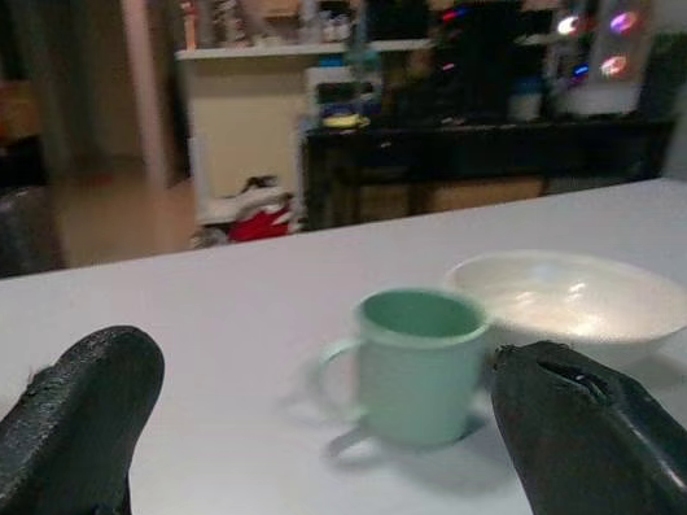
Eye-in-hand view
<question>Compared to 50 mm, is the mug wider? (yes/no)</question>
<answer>yes</answer>
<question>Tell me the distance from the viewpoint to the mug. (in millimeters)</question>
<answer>316 mm</answer>
